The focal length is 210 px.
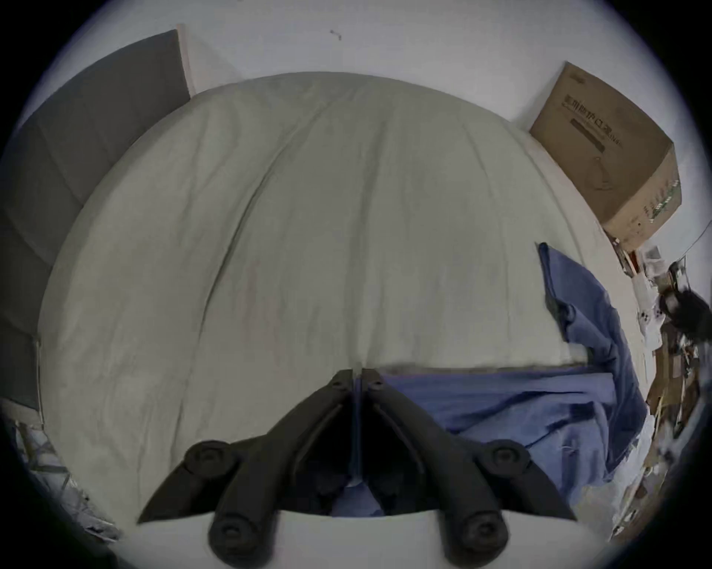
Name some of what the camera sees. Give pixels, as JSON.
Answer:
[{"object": "grey headboard", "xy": [78, 154]}]

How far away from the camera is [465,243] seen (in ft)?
0.598

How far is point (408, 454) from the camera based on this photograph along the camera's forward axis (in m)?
0.054

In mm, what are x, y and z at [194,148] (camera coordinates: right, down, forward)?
(-252, -213, 218)

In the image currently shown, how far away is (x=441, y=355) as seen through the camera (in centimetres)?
13.7

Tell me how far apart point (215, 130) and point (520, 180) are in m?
0.542

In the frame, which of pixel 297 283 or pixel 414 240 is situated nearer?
pixel 297 283

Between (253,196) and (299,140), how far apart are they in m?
0.116

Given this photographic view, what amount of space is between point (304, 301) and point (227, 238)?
91mm

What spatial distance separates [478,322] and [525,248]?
5.28 inches

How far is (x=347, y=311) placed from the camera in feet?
0.469

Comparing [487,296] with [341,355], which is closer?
[341,355]

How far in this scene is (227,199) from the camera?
17.5 centimetres

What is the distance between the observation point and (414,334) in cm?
14.1

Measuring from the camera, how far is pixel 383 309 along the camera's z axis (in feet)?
0.480

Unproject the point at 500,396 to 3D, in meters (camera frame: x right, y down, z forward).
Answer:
(0.109, 0.085, 0.121)

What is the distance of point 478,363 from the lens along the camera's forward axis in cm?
13.6

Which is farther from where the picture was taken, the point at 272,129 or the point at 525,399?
the point at 272,129
